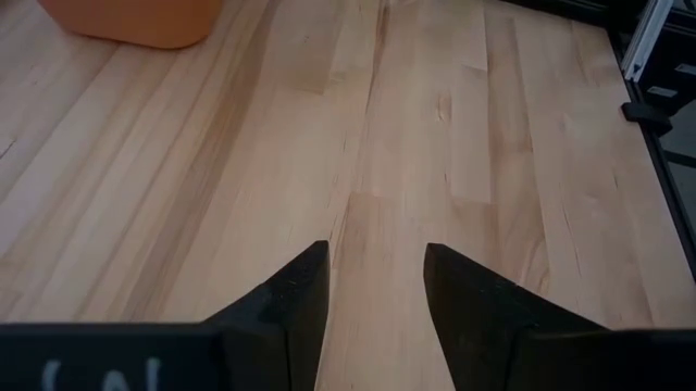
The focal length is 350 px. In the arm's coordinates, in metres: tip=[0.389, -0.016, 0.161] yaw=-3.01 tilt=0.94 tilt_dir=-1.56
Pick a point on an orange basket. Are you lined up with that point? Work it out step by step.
Orange basket: pixel (129, 20)
Where the gripper would land if lowered straight down: (326, 353)
Error right in the picture: about -0.198 m
Error up in the picture: about 0.266 m
Picture right, in the arm's axes = (cos(yaw), sin(yaw)) = (cos(-3.01), sin(-3.01)) = (-0.991, -0.131)
Picture up, in the arm's axes = (-sin(yaw), cos(yaw)) = (0.131, -0.991)
Move = error right * picture right + error up * picture up = -0.198 * (-0.991, -0.131) + 0.266 * (0.131, -0.991) = (0.231, -0.238) m
New position = tip + move = (0.389, -0.016) + (0.231, -0.238) = (0.620, -0.254) m
Distance to move = sqrt(0.231^2 + (-0.238)^2) = 0.332 m
Lined up (within 0.02 m)? 0.332 >= 0.02, so no
